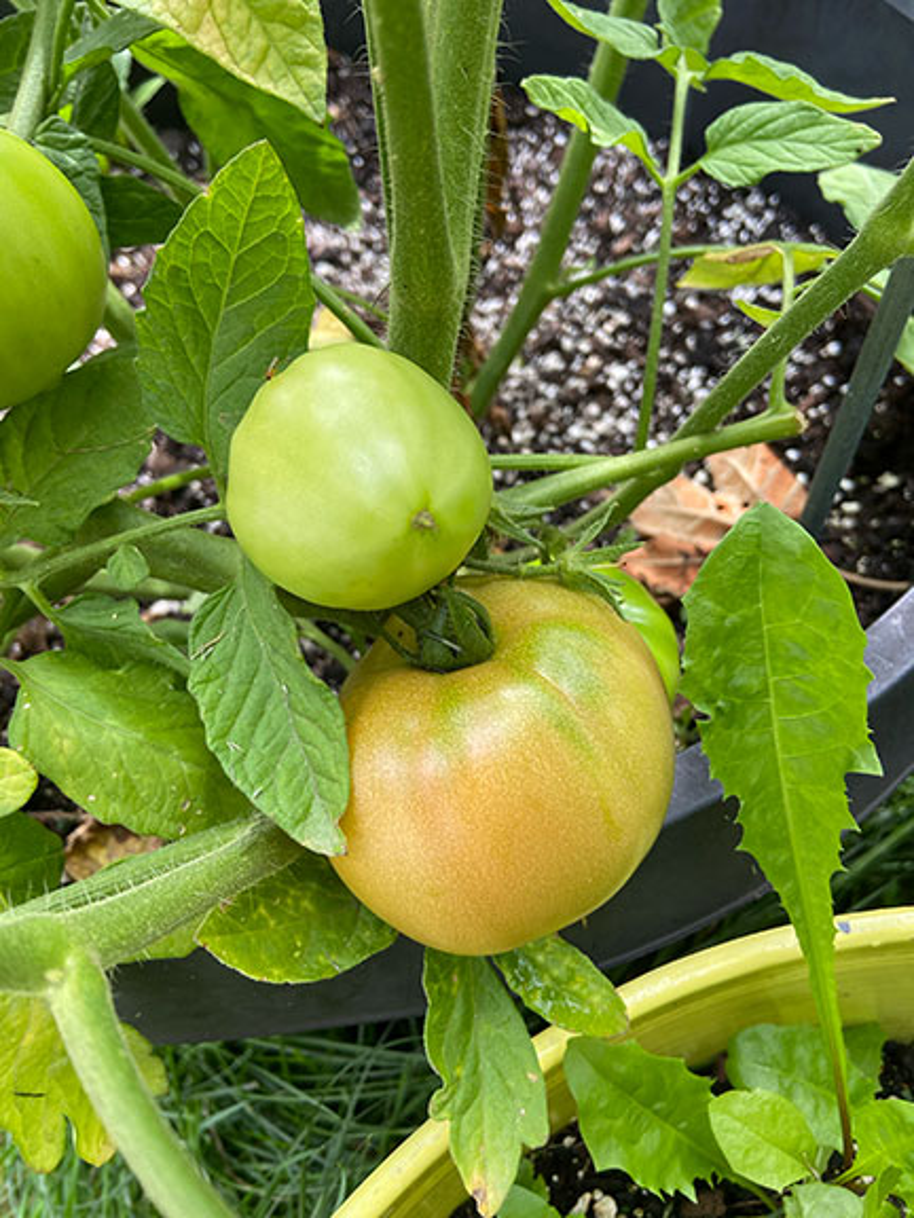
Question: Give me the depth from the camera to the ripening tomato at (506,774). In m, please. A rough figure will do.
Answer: 0.40 m from the camera.

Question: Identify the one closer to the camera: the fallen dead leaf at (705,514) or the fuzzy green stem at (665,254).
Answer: The fuzzy green stem, I think.

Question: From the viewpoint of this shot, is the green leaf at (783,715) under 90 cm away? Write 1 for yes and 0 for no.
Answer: 1

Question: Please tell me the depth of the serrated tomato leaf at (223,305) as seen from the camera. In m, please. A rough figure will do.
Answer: The serrated tomato leaf at (223,305) sits about 0.40 m away.

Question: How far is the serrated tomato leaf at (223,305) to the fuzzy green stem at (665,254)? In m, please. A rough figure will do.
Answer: I'd say 0.17 m.

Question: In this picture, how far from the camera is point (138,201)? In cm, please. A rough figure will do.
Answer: Its depth is about 48 cm.

